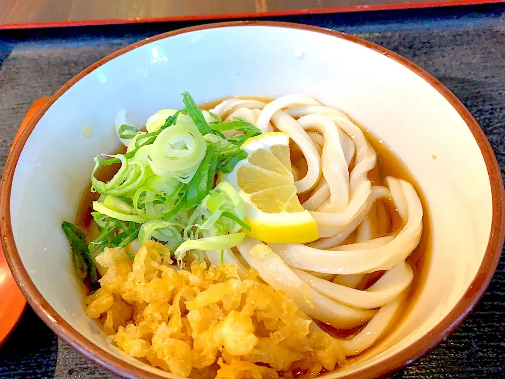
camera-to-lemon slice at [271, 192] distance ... 0.19 metres
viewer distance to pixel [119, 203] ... 0.19 metres
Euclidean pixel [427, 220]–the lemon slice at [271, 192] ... 0.06 metres
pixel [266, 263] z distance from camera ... 0.18 metres
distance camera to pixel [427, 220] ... 0.21 metres
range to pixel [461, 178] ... 0.19 metres
